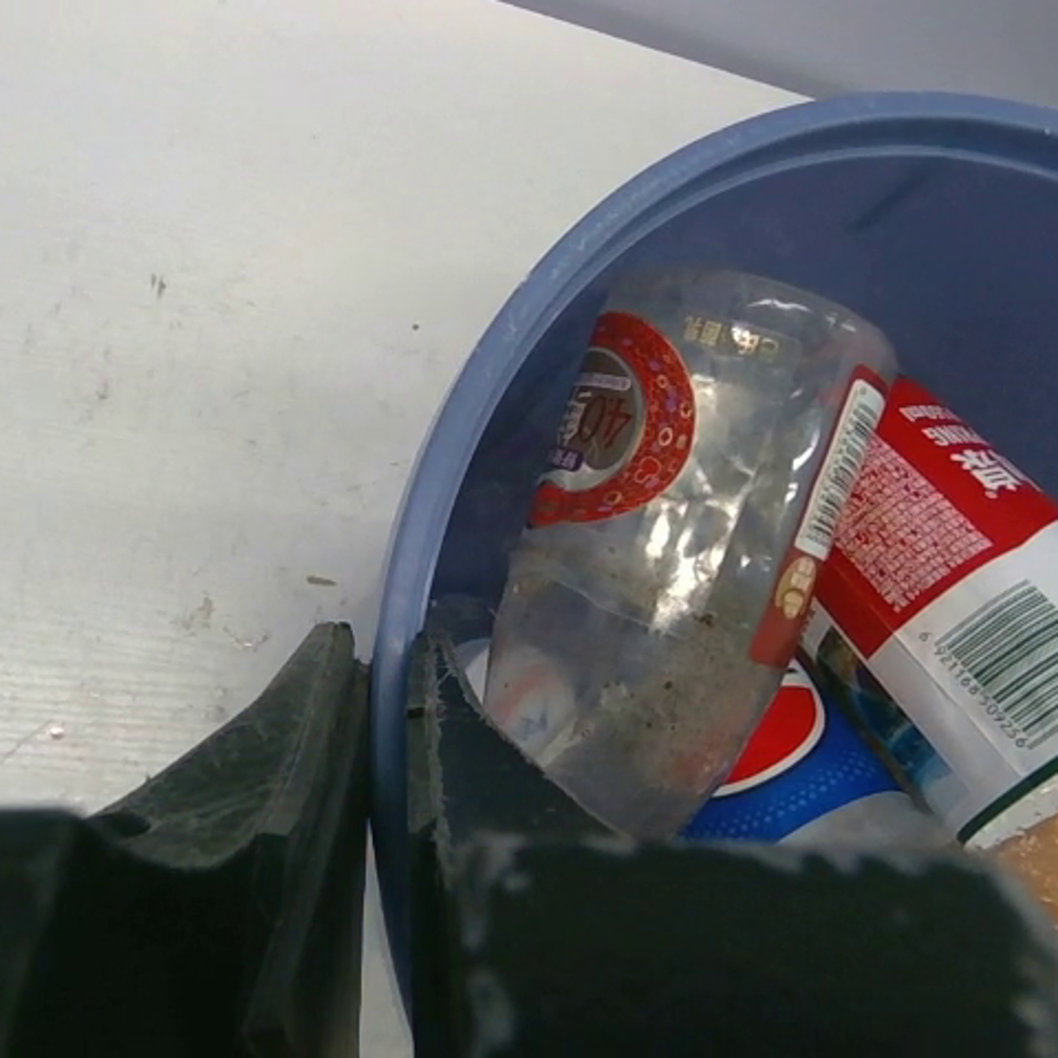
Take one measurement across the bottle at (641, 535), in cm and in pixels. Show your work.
Real size ≈ 5.2 cm
Opposite edges: (533, 497), (809, 595)
Size in pixels = √((809 − 533)² + (595 − 497)²) = 293 px
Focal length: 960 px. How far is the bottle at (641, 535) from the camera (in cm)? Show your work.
Depth = focal length × real size / size in pixels = 960 × 5.2 / 293 = 17.0 cm
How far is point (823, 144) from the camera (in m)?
0.182
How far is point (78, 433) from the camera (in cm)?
40.7
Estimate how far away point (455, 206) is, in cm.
49.4
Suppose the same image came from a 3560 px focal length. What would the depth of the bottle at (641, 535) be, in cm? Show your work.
Depth = focal length × real size / size in pixels = 3560 × 5.2 / 293 = 63.2 cm
